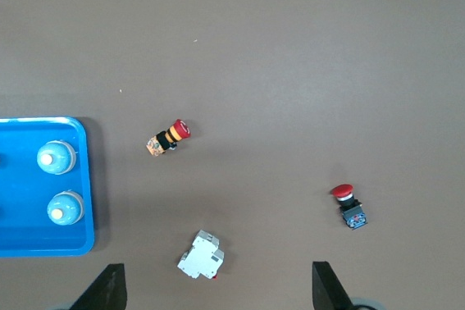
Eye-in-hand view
### Distance the end effector must still advance to draw level with the white breaker at x=201, y=257? Use a full sentence.
Depth-wise, along the approach, the white breaker at x=201, y=257 lies in front of the fingers by 15.8 inches.

### Measure the sideways offset of the white breaker at x=201, y=257 from the jaws. Use a full sentence.
Measured sideways from the fingers, the position of the white breaker at x=201, y=257 is 2.2 inches left.

